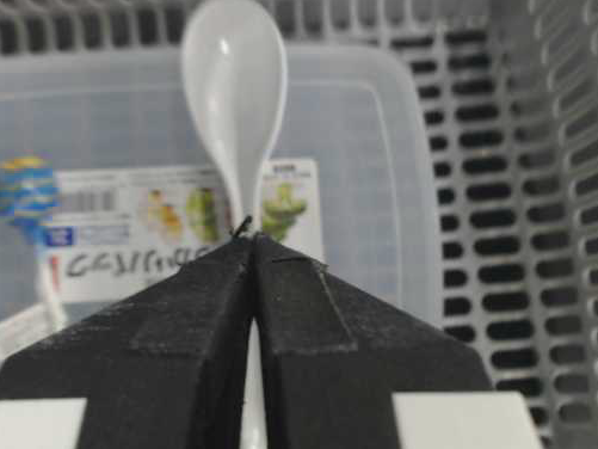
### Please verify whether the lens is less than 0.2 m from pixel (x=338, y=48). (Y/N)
N.

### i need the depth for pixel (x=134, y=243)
Approximately 0.305 m.

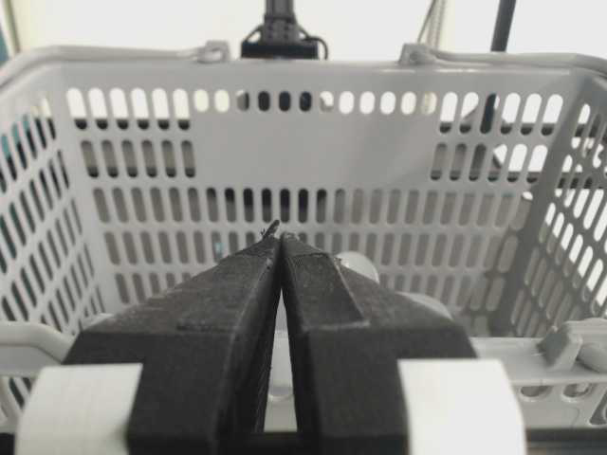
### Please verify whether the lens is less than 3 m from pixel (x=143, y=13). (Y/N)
Y.

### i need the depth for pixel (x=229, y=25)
Approximately 1.099 m.

